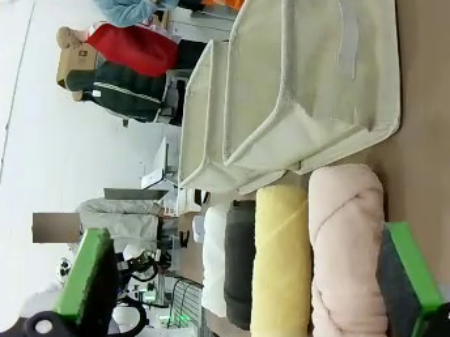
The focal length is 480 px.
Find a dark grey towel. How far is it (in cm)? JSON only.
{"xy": [238, 242], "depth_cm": 74.6}
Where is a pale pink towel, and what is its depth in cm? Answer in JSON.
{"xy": [347, 192], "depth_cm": 44.4}
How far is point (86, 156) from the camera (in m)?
4.63
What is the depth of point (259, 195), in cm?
64.8
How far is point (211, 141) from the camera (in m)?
0.72
